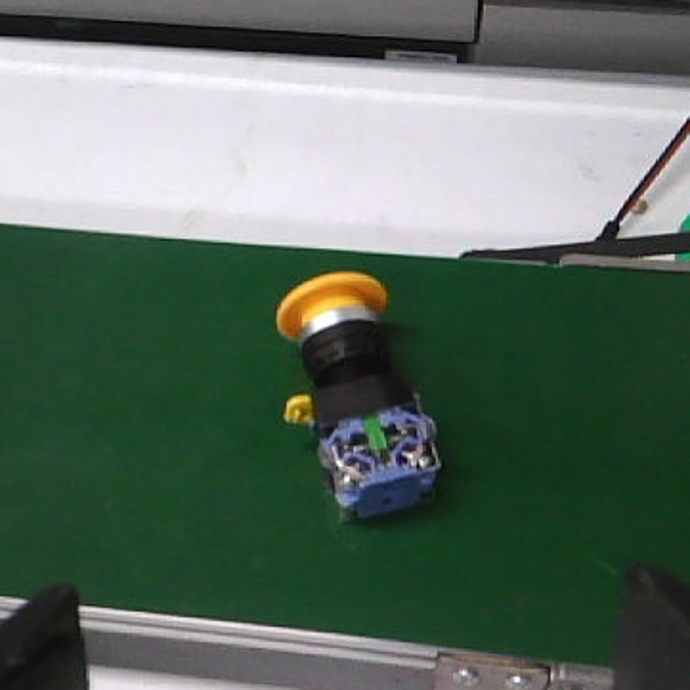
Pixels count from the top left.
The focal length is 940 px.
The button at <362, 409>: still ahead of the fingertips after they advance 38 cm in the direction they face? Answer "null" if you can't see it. nope
